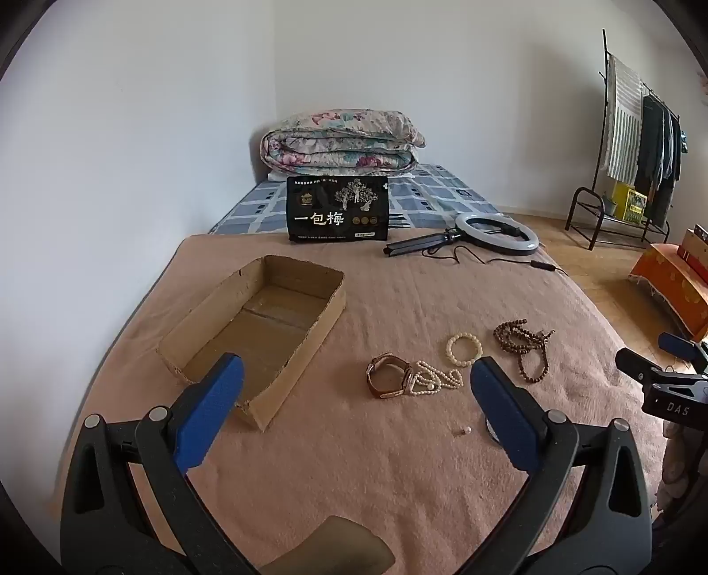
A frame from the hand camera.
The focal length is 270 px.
Imagine sliding the cardboard box near column 271, row 314 to where the black snack bag near column 328, row 208 is: how far left/right, up/down and forward/back does it go, by the camera's axes? Report lengths in cm. Right by 7.2 cm, then up by 21.6 cm, then forward by 18.4 cm.
Is the black snack bag near column 328, row 208 less than 31 cm in width? Yes.
